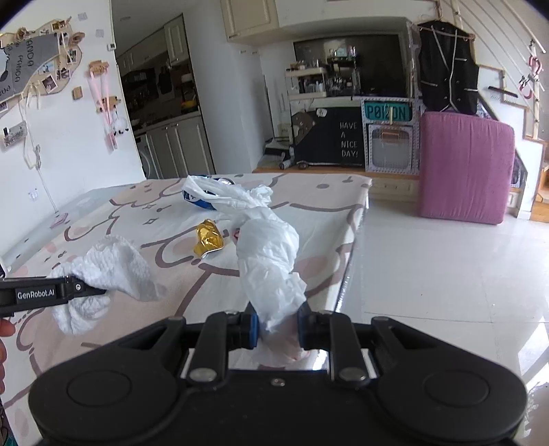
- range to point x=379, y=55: 1629 millimetres
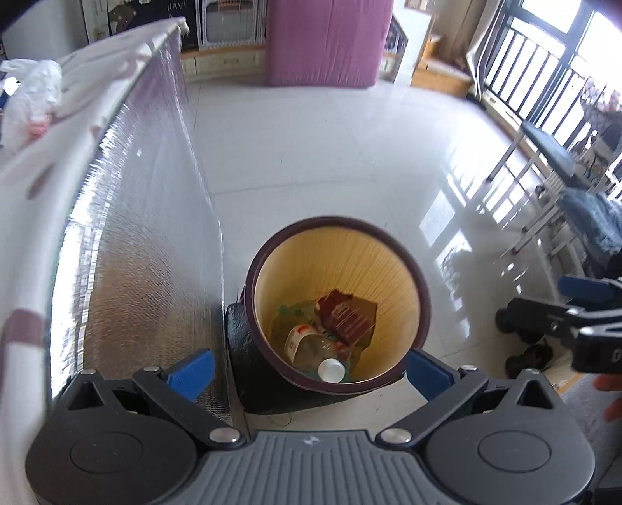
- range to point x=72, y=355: 84 millimetres
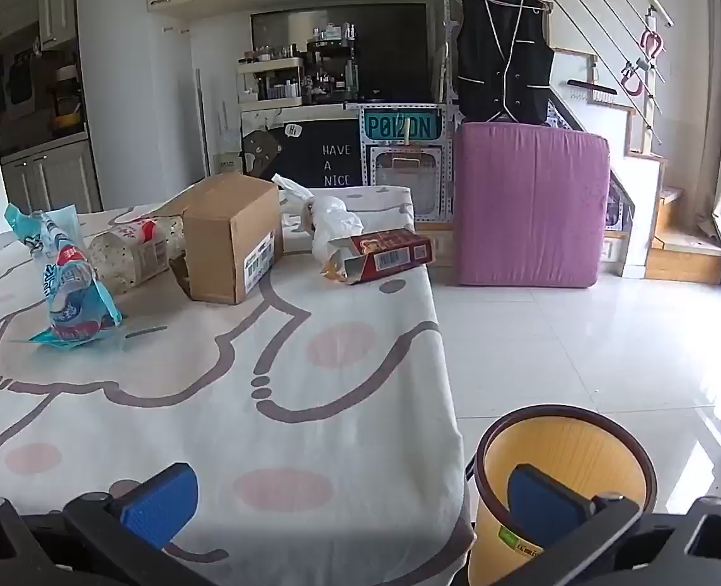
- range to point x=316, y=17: 2245 millimetres
